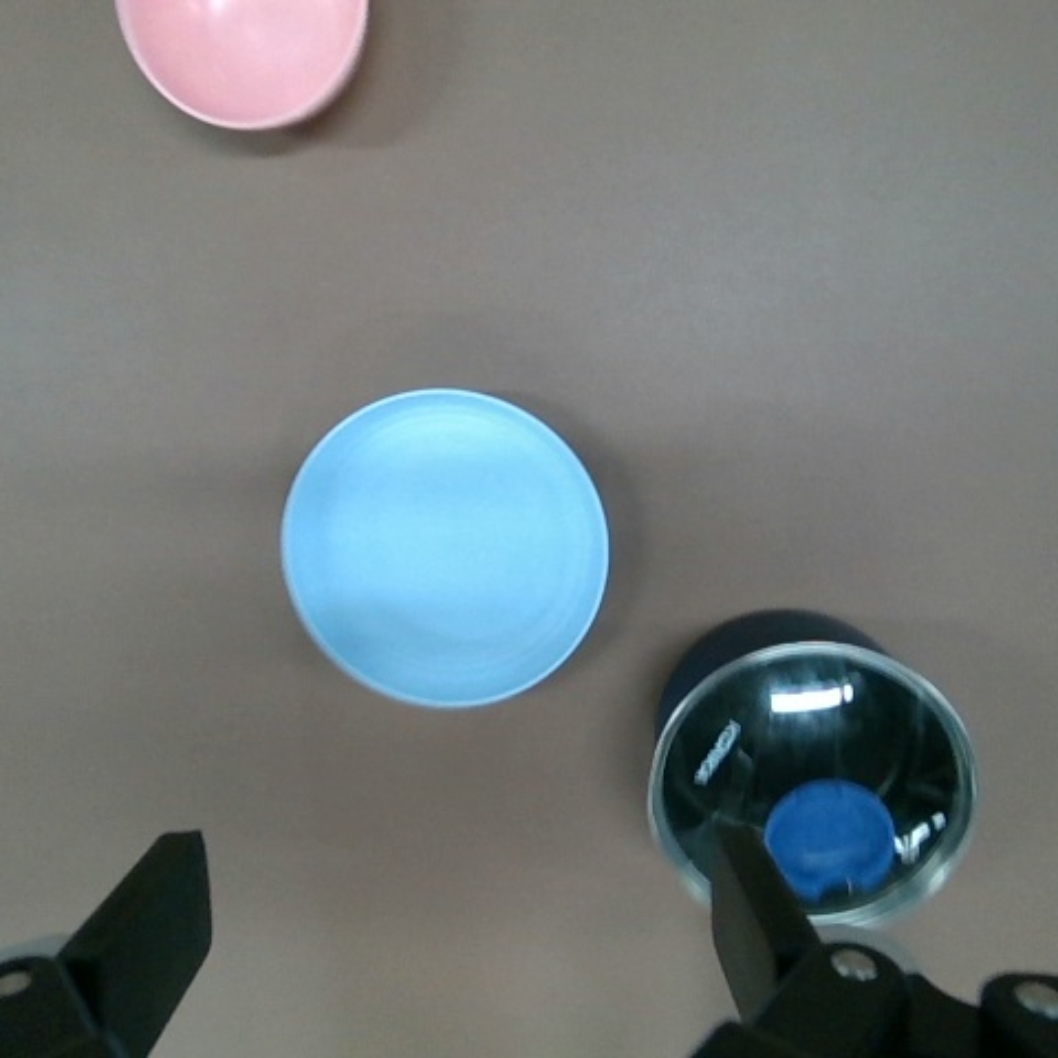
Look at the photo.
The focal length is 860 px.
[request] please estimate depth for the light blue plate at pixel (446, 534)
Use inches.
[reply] 21.3 in
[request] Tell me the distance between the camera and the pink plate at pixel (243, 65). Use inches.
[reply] 19.5 in
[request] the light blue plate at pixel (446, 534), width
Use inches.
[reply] 8.0 in
